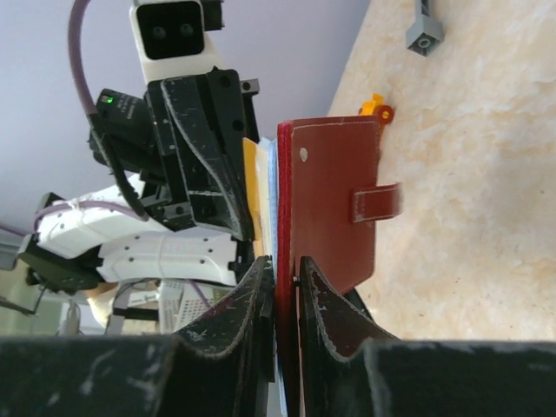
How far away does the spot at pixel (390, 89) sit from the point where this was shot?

54.0 cm

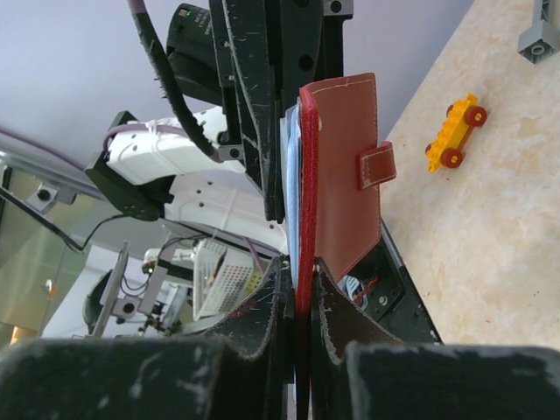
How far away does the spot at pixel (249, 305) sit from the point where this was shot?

9.4 cm

